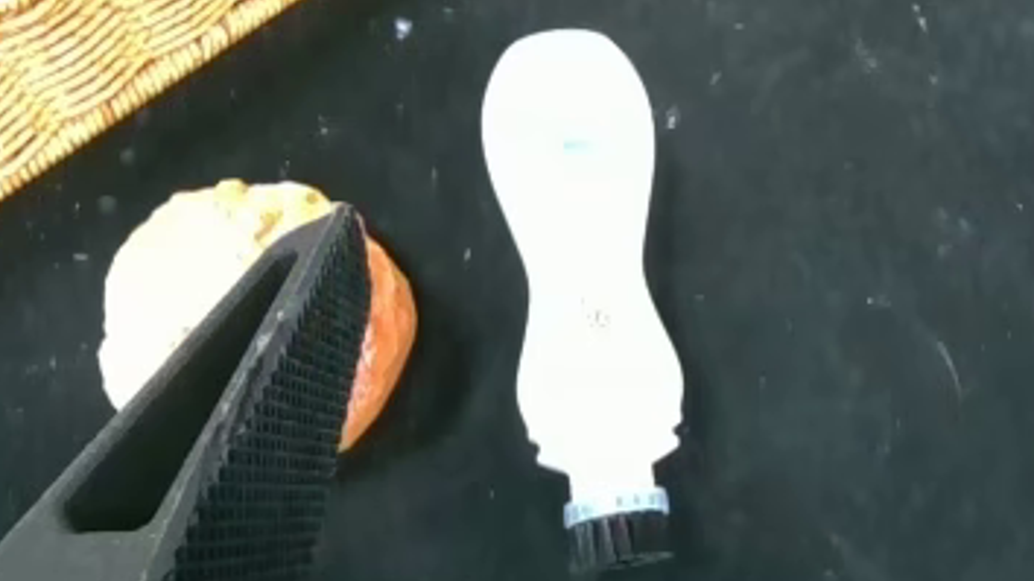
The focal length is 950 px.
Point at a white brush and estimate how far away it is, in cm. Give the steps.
Pixel: (585, 290)
Opposite edges: (555, 30), (620, 566)
Apparent size = √((620 - 555)² + (566 - 30)²) = 540 px
Physical size ≈ 14.8 cm
Distance = focal length · physical size / apparent size = 950 · 14.8 / 540 = 26.0 cm
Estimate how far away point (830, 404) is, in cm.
27.4
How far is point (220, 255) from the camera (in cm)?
21.6
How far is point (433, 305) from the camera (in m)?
0.27
